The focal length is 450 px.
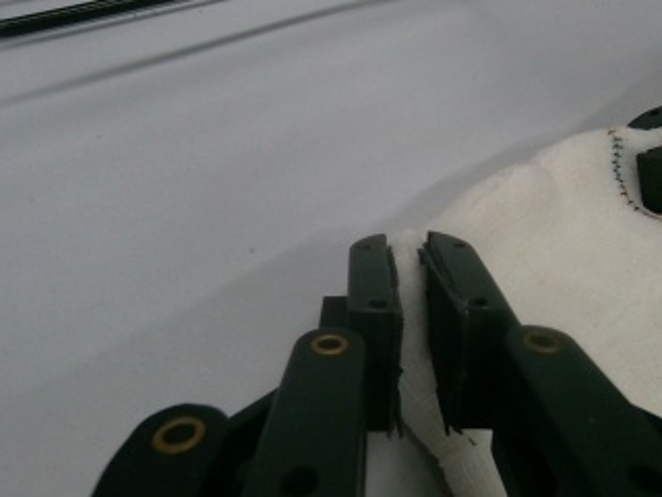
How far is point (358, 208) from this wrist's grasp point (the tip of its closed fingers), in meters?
0.026

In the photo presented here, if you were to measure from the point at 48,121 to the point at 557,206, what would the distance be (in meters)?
0.142

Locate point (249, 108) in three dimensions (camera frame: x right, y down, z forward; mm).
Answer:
(-25, -43, 140)

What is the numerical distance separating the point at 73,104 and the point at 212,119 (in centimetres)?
3.7

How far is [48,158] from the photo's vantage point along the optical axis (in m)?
0.120

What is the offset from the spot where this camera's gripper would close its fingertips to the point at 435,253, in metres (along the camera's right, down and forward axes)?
(0.005, -0.006, -0.020)

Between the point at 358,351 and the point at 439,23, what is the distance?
0.524ft

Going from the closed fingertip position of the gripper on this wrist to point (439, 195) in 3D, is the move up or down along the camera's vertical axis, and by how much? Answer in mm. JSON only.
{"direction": "up", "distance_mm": 24}

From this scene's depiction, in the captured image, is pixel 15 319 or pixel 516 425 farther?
pixel 15 319

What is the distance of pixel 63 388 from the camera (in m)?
0.095

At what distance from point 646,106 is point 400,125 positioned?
114 millimetres

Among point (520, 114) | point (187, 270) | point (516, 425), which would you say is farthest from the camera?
point (520, 114)

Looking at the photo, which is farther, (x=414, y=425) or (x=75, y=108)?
(x=75, y=108)

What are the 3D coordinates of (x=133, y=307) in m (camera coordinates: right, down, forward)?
(-0.045, 0.013, 0.105)

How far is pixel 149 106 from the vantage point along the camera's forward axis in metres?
0.134

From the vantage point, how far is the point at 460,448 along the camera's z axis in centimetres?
8.5

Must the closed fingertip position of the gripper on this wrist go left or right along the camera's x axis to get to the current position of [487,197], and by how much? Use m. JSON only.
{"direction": "right", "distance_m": 0.025}

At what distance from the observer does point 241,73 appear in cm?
14.6

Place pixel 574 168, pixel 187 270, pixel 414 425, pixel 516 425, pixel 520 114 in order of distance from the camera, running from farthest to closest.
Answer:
1. pixel 520 114
2. pixel 574 168
3. pixel 187 270
4. pixel 414 425
5. pixel 516 425

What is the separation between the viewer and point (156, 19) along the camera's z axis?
5.96 inches

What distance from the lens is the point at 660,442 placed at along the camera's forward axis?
1.82 inches

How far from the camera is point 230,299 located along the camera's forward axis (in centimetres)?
11.0

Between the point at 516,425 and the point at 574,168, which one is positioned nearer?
the point at 516,425

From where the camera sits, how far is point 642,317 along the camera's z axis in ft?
0.360

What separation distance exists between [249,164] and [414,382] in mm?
76

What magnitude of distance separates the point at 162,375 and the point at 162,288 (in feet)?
0.067

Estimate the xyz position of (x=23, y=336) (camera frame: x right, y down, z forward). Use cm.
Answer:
(-6.5, 1.9, 9.9)
